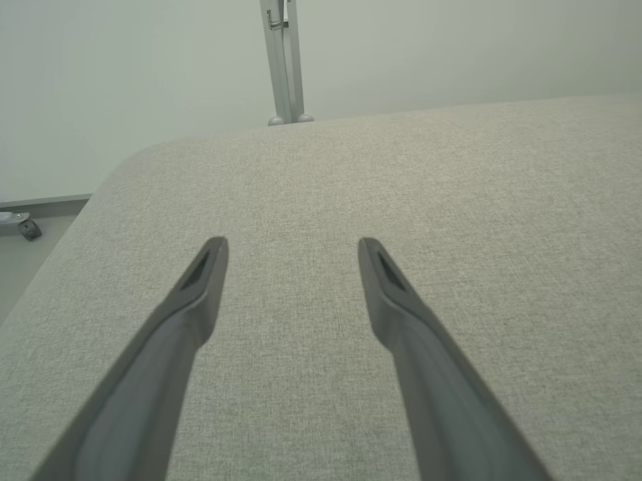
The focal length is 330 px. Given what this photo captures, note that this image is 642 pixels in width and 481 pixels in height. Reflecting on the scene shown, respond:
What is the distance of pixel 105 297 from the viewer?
24.1 centimetres

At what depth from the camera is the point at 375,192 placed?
0.963 feet

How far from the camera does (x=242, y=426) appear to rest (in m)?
0.179

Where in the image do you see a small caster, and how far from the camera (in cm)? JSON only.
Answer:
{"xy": [30, 230], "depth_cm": 78.7}

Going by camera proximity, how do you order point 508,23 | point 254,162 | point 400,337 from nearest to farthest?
point 400,337
point 254,162
point 508,23

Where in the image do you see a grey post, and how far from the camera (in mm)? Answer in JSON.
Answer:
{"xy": [277, 59], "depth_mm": 632}

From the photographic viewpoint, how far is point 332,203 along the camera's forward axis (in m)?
0.288

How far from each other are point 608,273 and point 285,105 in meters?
0.627

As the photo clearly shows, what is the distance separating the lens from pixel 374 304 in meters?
0.088

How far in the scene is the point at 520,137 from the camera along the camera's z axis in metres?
0.350

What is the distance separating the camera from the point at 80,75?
1.986 ft

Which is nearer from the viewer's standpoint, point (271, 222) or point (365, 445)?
point (365, 445)

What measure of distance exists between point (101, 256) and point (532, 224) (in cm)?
35.7

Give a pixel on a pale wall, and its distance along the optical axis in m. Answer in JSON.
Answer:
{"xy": [54, 81], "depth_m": 0.606}

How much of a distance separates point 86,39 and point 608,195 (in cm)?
82.2

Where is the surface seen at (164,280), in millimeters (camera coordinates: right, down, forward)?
(-123, 32, 245)

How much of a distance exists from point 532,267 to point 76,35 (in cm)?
80.7

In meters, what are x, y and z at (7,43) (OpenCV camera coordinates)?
(-0.623, -0.395, 0.544)

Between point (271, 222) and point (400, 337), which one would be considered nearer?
point (400, 337)

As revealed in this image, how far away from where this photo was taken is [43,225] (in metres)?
0.839
